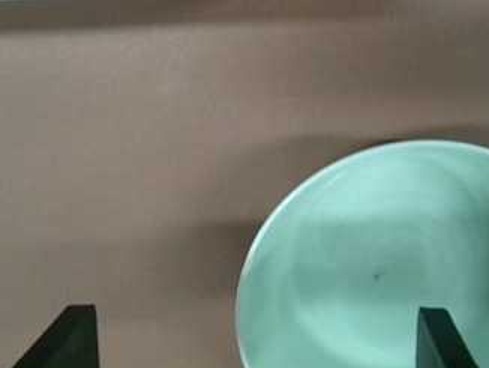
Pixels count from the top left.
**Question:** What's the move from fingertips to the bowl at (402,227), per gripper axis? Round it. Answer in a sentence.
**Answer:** It's 2 inches right, 1 inch up and 2 inches forward.

